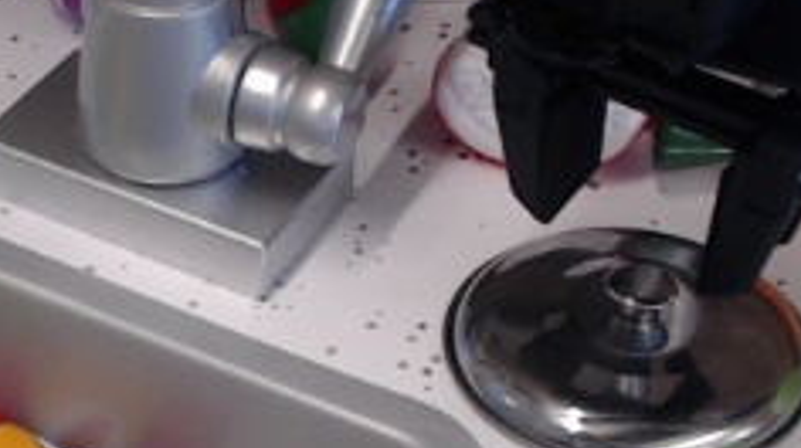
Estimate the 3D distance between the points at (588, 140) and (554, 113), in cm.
2.9
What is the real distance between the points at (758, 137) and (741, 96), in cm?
1.8
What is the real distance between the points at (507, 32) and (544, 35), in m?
0.009
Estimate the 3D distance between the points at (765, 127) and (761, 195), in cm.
1.5
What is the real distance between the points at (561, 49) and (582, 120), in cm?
3.3
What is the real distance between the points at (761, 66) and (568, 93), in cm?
5.9
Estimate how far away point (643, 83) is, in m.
0.47
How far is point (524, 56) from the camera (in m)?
0.47
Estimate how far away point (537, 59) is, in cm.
47.1
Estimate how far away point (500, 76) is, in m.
0.48
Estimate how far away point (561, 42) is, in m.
0.47
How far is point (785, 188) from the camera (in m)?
0.45
